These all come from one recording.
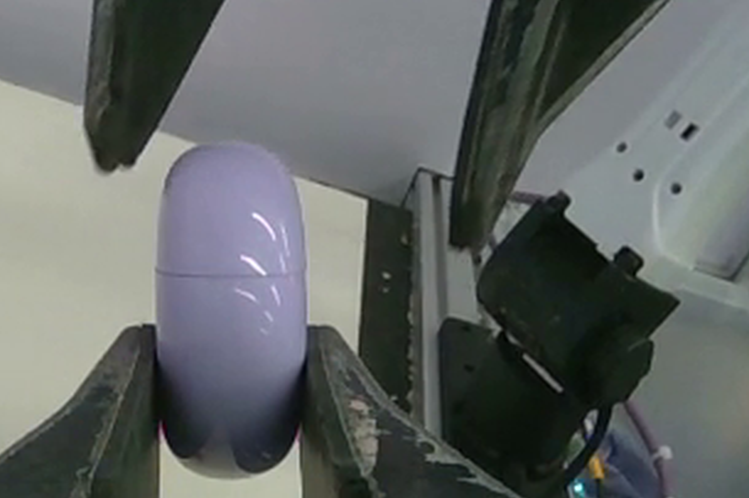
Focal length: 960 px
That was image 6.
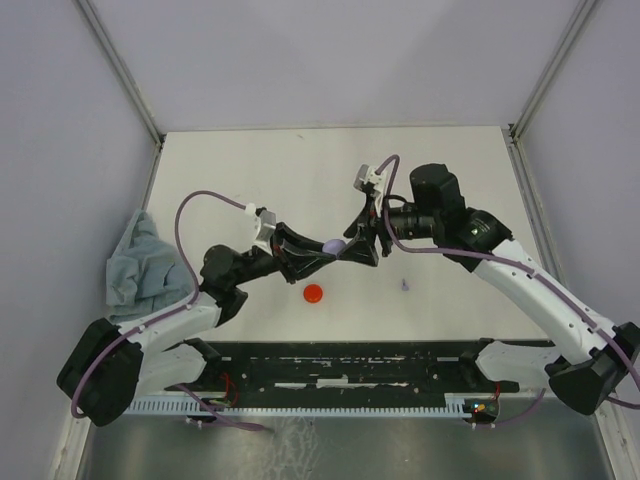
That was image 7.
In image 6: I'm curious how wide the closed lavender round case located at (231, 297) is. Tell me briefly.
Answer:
Best guess: 1.9 centimetres.
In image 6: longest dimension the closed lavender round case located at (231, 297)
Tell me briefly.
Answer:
Approximately 4.4 centimetres.
